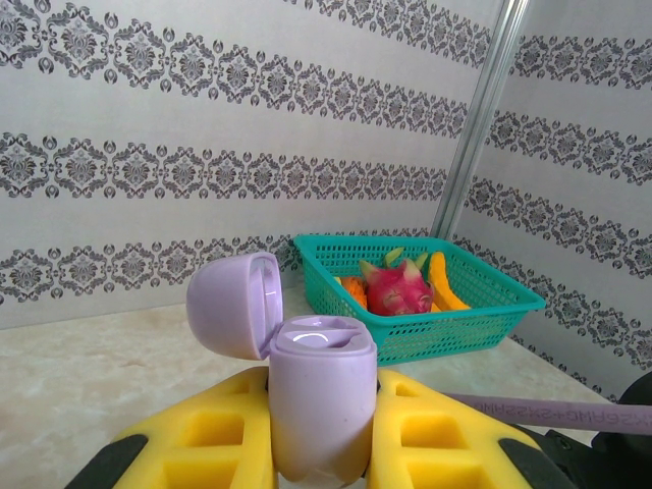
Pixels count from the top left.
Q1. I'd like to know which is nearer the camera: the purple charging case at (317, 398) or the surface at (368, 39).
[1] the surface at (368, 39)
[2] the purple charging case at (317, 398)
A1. 2

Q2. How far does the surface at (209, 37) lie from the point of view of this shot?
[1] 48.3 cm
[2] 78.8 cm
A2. 1

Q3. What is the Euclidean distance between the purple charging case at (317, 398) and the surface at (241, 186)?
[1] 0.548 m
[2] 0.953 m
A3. 1

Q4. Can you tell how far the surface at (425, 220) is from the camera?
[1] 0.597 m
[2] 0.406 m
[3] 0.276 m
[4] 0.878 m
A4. 4

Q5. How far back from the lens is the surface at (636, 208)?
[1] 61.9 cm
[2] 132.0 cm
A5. 1

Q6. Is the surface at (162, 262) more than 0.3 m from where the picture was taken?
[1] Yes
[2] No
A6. 1

